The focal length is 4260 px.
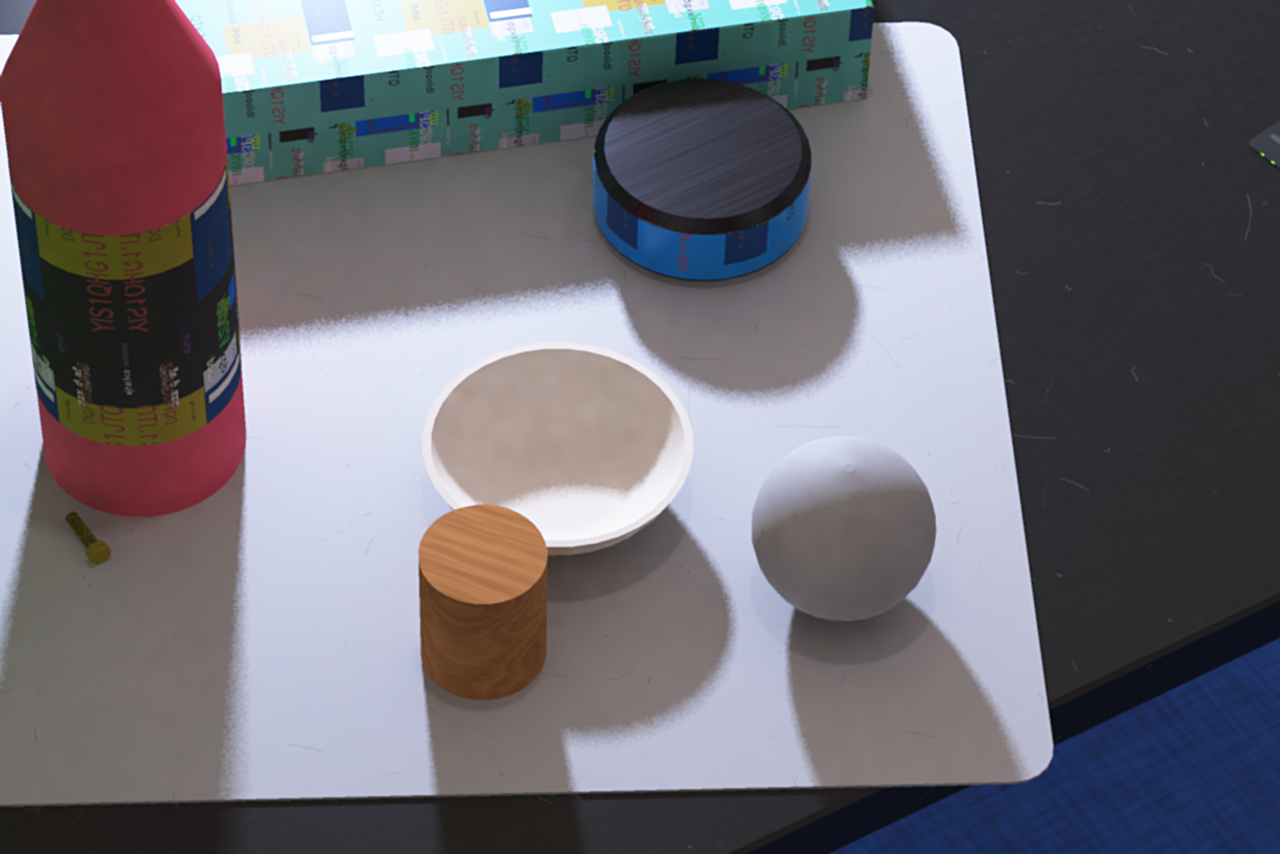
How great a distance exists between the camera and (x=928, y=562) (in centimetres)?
152.9

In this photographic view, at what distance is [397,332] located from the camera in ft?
5.378

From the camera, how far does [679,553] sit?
1570mm

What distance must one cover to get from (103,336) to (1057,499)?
0.362 metres

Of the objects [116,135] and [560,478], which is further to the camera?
[560,478]

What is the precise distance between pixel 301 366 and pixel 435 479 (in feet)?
0.334

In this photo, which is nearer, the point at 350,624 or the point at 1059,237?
the point at 350,624

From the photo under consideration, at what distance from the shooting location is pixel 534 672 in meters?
1.526

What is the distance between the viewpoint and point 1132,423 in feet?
5.311

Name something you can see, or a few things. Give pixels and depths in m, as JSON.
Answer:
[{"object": "bolt", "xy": [92, 545], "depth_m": 1.556}, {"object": "cylinder", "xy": [483, 601], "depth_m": 1.483}]

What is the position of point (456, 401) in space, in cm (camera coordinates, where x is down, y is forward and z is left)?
(-0.9, 158.3, 6.8)

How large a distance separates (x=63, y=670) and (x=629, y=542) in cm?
21.2

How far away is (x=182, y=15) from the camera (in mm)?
1445

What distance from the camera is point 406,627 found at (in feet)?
5.065

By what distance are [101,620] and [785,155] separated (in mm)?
328

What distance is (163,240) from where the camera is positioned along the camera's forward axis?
4.825 feet

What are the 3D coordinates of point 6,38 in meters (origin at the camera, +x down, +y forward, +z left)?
(-0.159, 1.742, 0.259)
